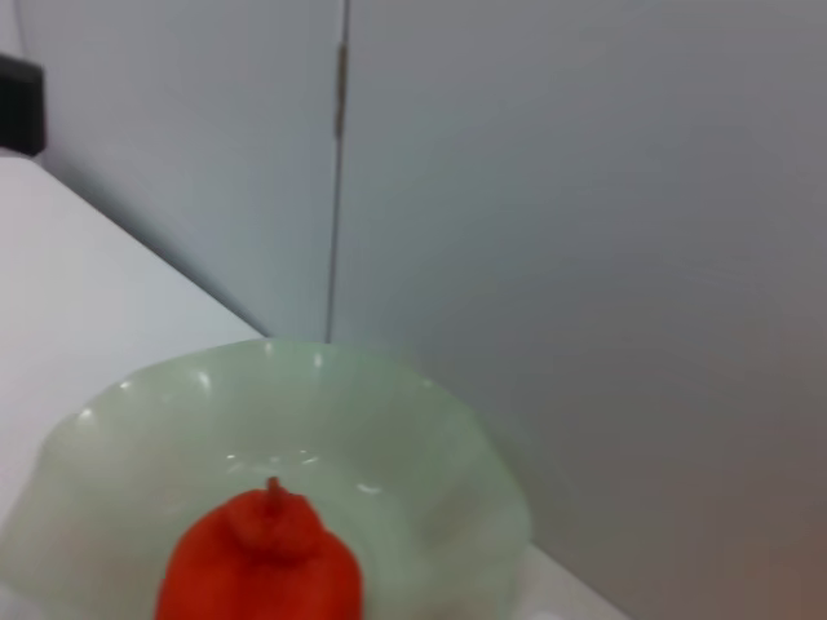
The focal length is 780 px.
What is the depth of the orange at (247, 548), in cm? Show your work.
Actual size ≈ 7.2 cm
Endpoints: (175, 548), (348, 548)
Size in the image = 348 - 175 = 173 px
Distance = focal length × actual size / size in the image = 780 × 7.2 / 173 = 32.5 cm
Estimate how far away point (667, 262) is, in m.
0.290
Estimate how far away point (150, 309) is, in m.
0.525
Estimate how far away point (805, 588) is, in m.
0.305
